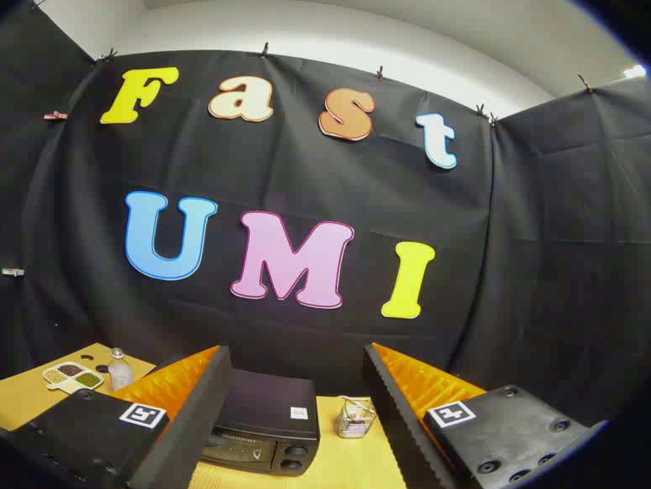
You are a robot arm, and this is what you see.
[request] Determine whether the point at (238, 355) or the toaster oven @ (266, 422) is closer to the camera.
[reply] toaster oven @ (266, 422)
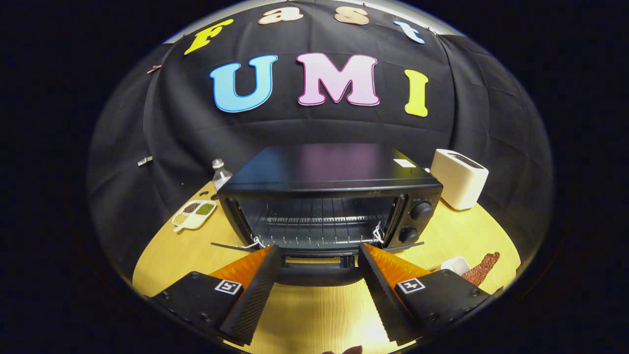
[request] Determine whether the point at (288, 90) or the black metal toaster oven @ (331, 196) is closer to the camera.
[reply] black metal toaster oven @ (331, 196)
